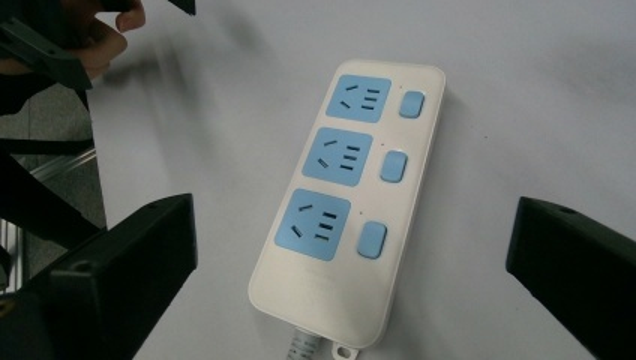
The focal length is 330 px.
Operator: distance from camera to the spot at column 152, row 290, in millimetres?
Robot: About 72 millimetres
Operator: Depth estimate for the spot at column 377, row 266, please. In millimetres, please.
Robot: About 157 millimetres
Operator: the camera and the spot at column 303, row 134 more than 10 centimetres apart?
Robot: Yes
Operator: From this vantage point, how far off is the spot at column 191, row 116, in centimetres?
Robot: About 27.3 centimetres
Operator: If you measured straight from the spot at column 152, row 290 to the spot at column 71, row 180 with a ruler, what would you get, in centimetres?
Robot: About 142.0 centimetres
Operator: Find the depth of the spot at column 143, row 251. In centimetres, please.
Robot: About 6.9 centimetres
